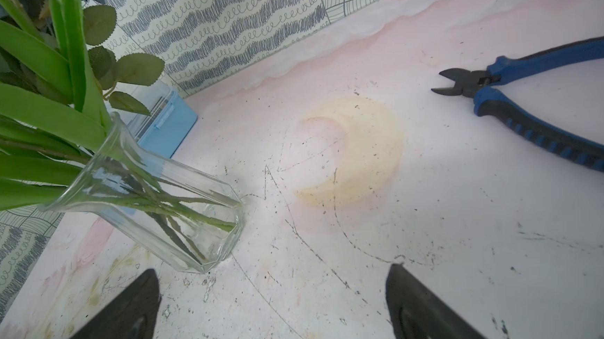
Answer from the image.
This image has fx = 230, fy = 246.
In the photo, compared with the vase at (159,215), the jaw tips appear lower.
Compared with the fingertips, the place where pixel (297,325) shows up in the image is lower.
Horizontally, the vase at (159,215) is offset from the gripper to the left.
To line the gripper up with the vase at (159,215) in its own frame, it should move 11.4 centimetres to the left and 7.9 centimetres down.
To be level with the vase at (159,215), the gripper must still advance 12.2 centimetres.
